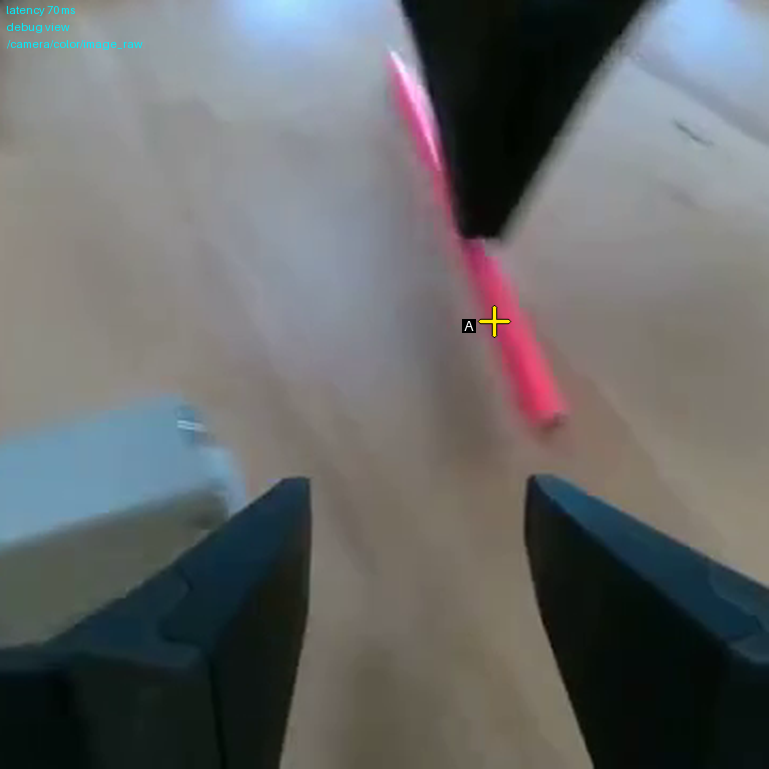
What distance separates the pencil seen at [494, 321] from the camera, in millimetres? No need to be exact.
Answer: About 174 mm.
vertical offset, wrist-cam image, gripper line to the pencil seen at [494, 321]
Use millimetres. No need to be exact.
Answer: 10 mm up.
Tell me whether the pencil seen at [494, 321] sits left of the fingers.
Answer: No.
